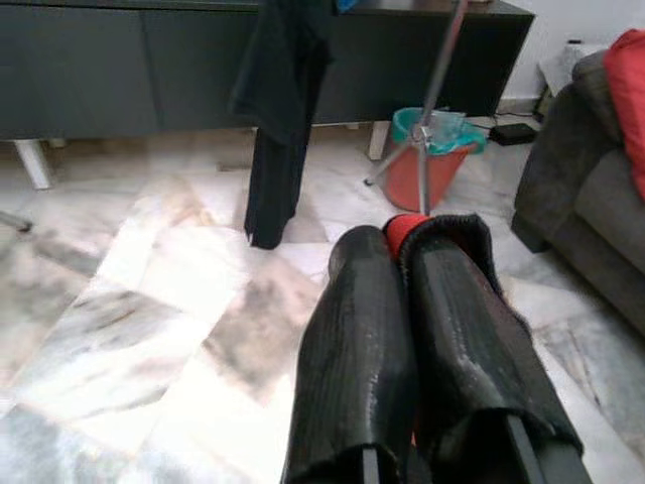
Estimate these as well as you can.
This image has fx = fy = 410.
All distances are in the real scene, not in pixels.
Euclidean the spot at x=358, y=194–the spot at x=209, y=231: 0.50 m.
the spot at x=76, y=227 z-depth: 1.10 m.
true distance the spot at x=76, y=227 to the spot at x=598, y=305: 1.44 m.
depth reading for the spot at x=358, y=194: 1.36 m.
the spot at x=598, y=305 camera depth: 1.11 m.
